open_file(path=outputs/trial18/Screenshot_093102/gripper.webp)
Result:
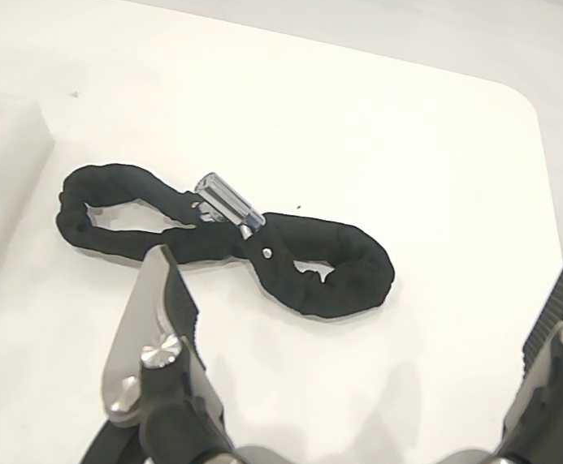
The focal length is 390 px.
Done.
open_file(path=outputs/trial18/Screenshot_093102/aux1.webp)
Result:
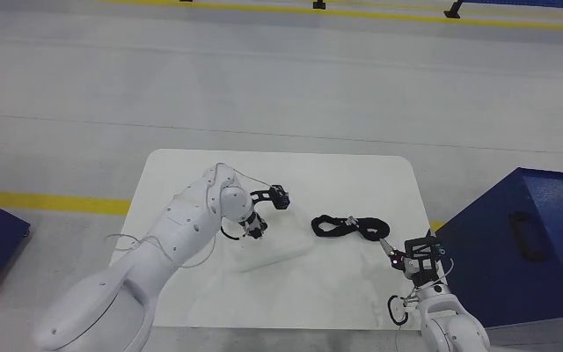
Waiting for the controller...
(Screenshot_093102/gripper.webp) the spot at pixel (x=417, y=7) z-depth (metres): 1.81
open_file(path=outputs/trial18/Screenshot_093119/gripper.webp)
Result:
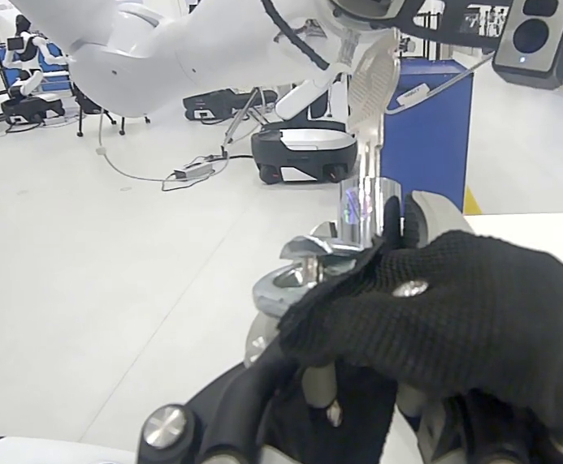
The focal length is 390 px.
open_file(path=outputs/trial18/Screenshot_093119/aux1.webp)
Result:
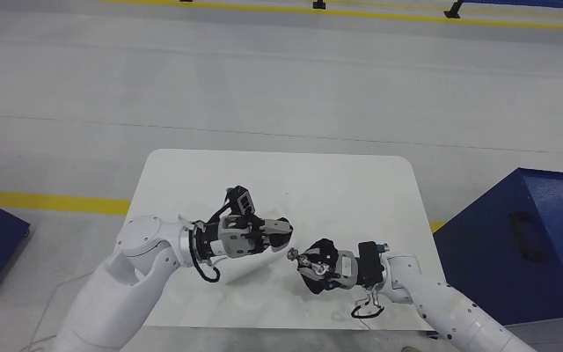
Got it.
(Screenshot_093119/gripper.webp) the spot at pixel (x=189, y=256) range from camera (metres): 2.10
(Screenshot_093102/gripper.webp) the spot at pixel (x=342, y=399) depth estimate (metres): 0.24
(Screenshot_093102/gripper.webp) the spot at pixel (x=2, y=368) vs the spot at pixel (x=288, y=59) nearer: spot at pixel (x=2, y=368)
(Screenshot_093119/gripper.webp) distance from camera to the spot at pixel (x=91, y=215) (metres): 2.65
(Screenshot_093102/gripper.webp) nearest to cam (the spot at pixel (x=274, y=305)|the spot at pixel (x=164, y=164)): spot at pixel (x=274, y=305)
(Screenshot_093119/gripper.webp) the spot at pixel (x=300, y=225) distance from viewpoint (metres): 2.31
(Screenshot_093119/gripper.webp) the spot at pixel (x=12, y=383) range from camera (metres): 1.44
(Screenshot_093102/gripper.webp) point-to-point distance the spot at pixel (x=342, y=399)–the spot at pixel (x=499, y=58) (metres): 1.83
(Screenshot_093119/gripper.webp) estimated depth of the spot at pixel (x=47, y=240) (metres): 2.39
